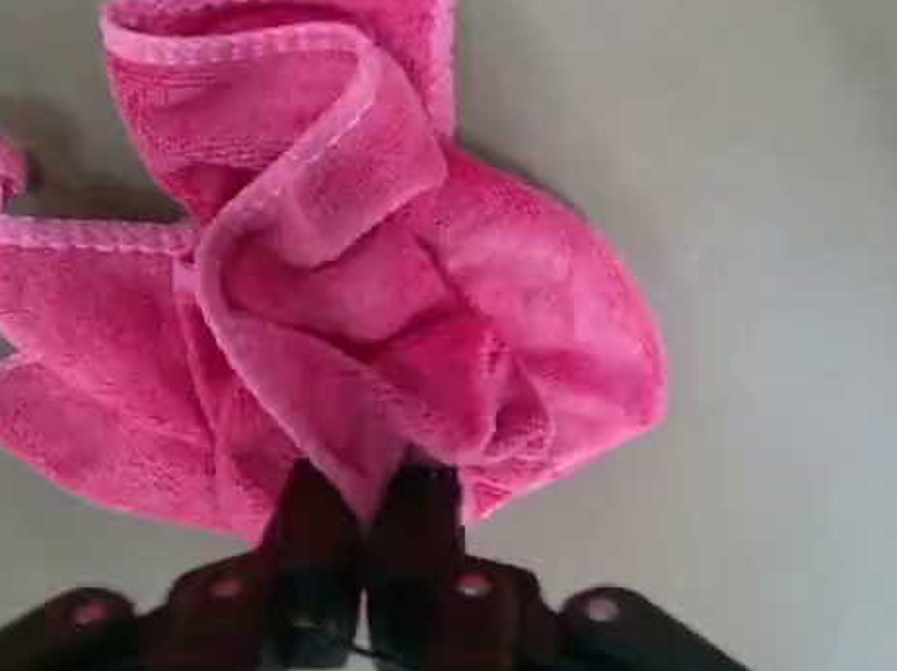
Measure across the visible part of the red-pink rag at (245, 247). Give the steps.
Physical size ~ 10.1 cm
Opposite edges: (108, 0), (380, 489)
Size in pixels = sqrt((380 - 108)**2 + (489 - 0)**2) = 560 px
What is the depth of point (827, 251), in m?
0.184
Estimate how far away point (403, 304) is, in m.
0.158
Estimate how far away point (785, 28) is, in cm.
15.9
